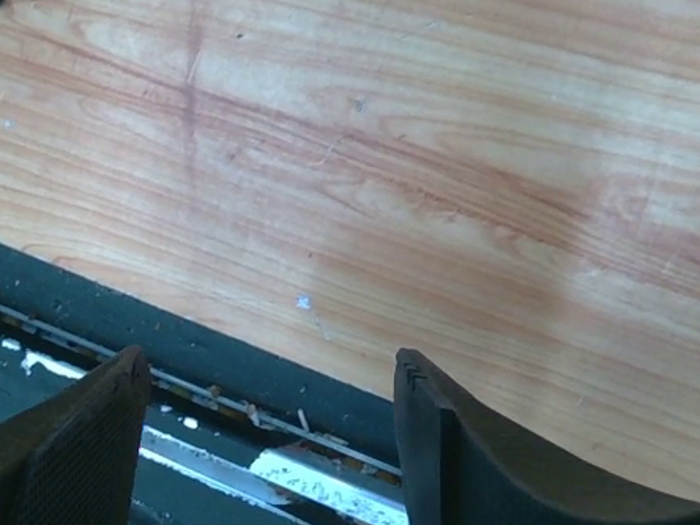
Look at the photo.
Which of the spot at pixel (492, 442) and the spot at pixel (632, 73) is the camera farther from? the spot at pixel (632, 73)
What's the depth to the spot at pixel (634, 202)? 17.5 centimetres
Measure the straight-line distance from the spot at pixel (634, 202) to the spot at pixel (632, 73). 3.1 centimetres
